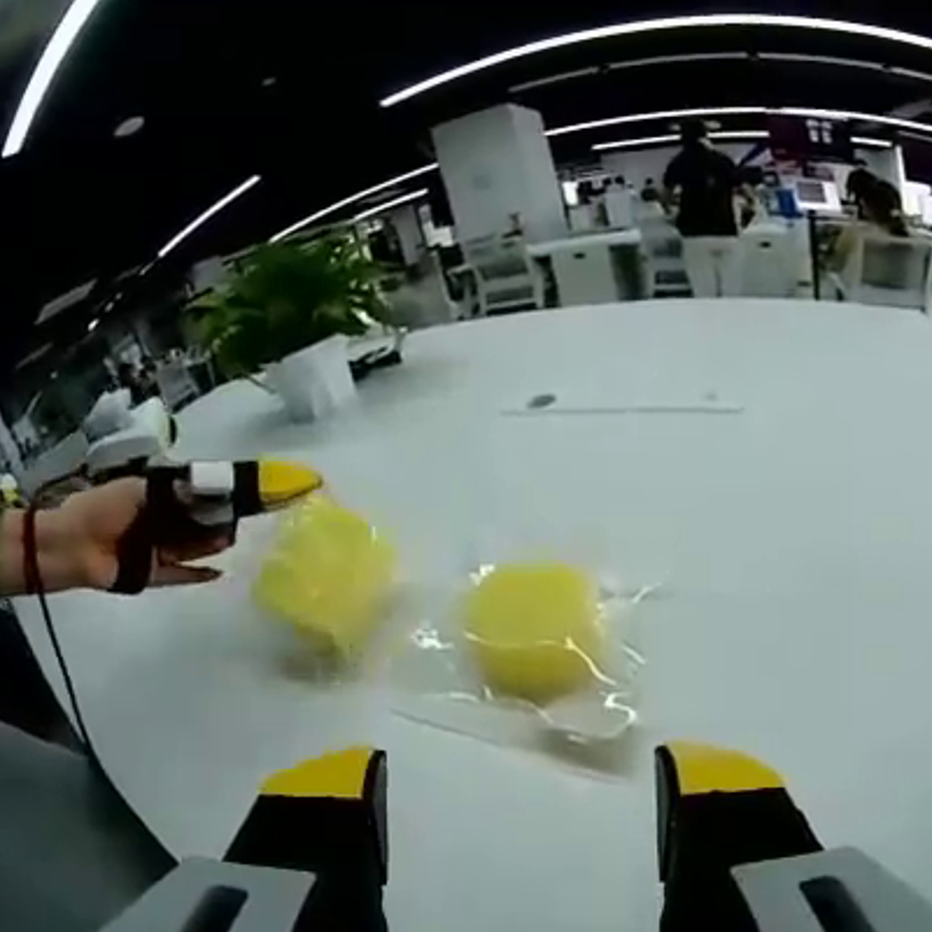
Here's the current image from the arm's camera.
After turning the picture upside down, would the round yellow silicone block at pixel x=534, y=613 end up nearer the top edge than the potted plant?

Yes.

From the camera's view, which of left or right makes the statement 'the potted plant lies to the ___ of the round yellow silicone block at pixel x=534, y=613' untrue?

Right.

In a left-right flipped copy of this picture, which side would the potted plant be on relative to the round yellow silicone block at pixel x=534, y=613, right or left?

Right.

